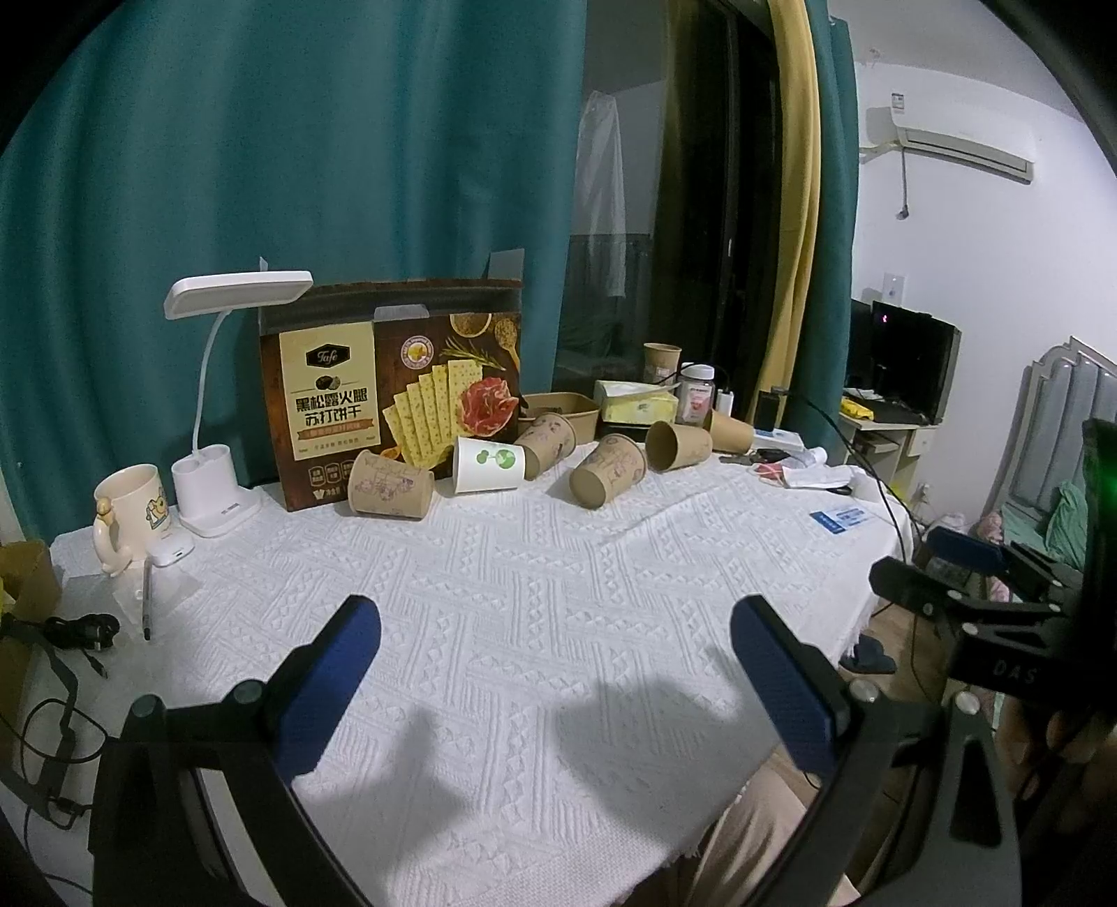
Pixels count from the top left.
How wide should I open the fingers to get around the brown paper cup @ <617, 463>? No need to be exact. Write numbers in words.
six centimetres
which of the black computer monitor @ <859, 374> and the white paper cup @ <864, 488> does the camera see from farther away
the black computer monitor
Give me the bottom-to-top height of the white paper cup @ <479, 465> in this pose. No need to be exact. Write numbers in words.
six centimetres
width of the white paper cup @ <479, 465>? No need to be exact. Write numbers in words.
six centimetres
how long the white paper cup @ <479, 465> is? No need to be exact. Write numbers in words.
nine centimetres
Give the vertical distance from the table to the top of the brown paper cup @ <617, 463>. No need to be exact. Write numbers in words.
seven centimetres
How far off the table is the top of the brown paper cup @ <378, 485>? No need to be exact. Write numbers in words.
seven centimetres
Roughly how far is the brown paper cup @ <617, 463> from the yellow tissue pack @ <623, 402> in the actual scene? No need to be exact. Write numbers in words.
twenty centimetres
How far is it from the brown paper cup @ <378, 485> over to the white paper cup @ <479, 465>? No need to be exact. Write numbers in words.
twelve centimetres
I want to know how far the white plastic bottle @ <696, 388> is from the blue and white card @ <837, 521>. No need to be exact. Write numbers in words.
thirty-eight centimetres
